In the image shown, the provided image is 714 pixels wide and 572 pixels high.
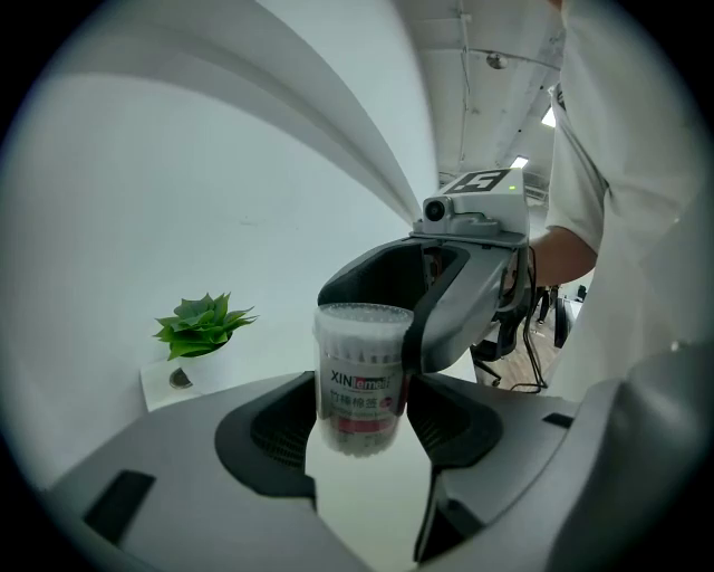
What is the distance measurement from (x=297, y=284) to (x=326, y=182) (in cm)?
41.6

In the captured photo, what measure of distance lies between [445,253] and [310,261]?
0.58 meters

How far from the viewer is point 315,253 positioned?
2.120 ft

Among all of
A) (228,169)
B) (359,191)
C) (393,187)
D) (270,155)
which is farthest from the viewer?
(393,187)

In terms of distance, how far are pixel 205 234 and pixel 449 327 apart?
457mm

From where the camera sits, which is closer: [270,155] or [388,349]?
[388,349]

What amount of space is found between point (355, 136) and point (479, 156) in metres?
3.83

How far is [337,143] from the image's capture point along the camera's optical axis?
0.58m

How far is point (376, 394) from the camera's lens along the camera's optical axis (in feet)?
0.22

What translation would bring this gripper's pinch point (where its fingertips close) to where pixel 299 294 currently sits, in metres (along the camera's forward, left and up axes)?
(0.501, 0.231, 0.028)

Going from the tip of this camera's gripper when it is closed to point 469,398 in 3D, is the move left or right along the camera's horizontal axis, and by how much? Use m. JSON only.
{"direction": "right", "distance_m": 0.034}

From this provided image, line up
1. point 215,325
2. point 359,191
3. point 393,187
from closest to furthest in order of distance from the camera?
point 215,325 → point 359,191 → point 393,187

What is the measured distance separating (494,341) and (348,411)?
1.46 metres

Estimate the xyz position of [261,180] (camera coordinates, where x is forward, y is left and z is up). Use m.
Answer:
(0.372, 0.261, 0.288)

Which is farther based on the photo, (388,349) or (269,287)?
(269,287)

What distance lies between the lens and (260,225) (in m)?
0.41

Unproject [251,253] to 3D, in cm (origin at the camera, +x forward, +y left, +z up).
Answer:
(40.7, 29.0, 9.4)

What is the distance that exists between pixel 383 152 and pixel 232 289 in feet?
2.91

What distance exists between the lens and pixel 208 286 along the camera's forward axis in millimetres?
316

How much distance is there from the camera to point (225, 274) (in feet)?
1.16

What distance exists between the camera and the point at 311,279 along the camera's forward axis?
25.93 inches

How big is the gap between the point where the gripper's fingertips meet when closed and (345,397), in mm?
44

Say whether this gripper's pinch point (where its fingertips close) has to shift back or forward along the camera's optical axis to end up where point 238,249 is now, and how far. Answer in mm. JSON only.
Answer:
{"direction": "forward", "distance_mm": 260}

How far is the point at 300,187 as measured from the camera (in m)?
0.50

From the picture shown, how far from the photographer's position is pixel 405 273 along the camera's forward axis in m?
0.13

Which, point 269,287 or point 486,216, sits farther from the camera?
point 269,287

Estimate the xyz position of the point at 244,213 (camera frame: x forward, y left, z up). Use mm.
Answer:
(361, 289, 187)
